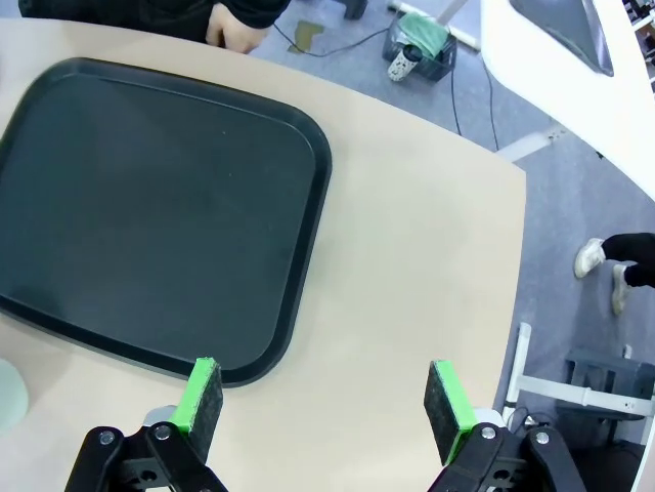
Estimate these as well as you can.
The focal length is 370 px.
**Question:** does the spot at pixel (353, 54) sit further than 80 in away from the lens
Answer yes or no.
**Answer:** no

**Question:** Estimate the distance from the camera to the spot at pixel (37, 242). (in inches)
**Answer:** 10.7 in

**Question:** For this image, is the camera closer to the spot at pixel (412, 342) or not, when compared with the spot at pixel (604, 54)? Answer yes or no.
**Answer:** yes

